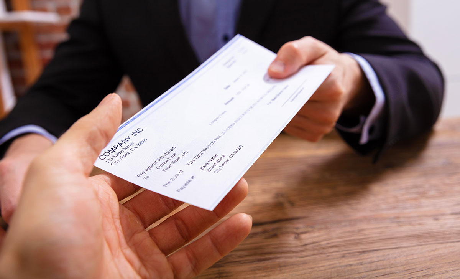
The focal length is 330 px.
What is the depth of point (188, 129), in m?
0.218
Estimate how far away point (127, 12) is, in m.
0.437
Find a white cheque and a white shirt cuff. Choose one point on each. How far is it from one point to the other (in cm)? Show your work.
White cheque: pixel (210, 125), depth ≈ 22.2 cm
White shirt cuff: pixel (376, 106), depth ≈ 31.8 cm
Offset in the image plane ≈ 15.7 cm
Depth offset = 31.8 - 22.2 = 9.6 cm
Total distance = √(offset in the image plane² + depth offset²) = √(15.7² + 9.6²) = 18.4 cm
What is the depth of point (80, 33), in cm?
46.5
